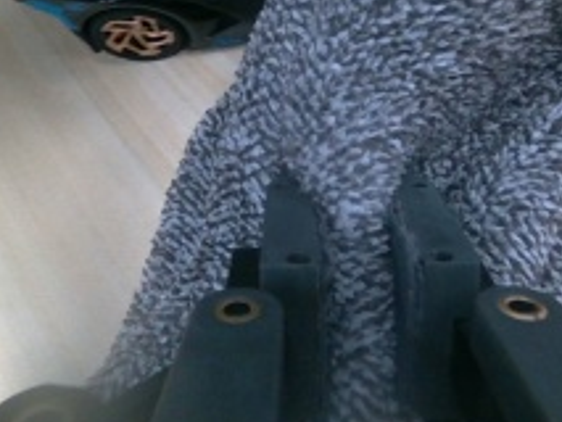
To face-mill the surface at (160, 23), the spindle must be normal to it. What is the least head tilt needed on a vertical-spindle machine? 87 deg
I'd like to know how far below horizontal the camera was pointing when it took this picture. 71 deg
